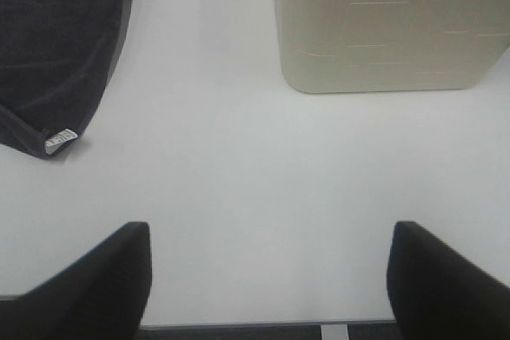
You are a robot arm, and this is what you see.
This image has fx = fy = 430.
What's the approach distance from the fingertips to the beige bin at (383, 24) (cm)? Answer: The beige bin at (383, 24) is 26.7 cm ahead.
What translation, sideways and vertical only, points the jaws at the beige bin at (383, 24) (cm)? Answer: Jog 9.9 cm to the right and 3.2 cm up.
